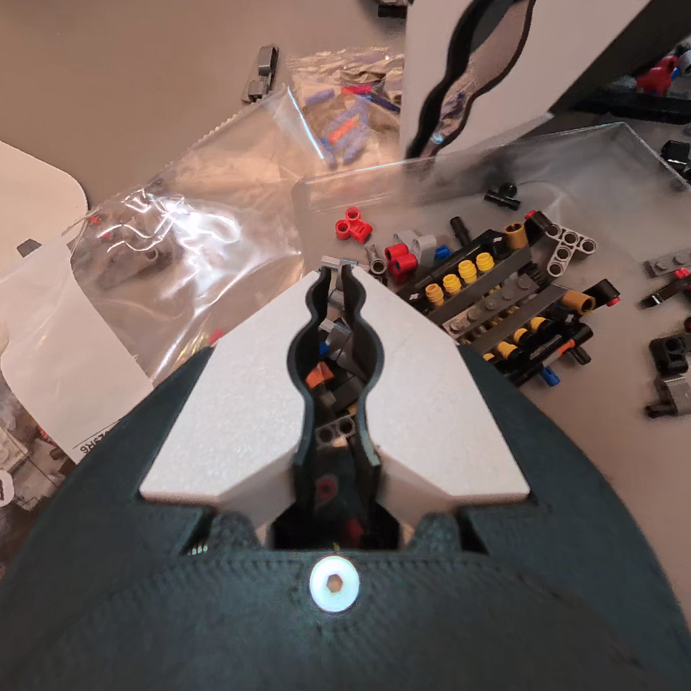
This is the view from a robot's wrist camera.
Judging by eye, the spot at (13, 517) is 0.162 meters from the camera.
The actual distance between the spot at (329, 634) and the spot at (686, 610) is close to 0.182 meters.
The spot at (260, 396) is at a depth of 0.082 meters.
Of the spot at (329, 634) and the spot at (686, 610), the shallower in depth is the spot at (329, 634).
The z-distance from the camera to the spot at (600, 454) is 0.168 meters.
Judging by eye, the spot at (447, 286) is 0.150 meters from the camera.
The photo places the spot at (7, 537) at a depth of 0.162 meters.
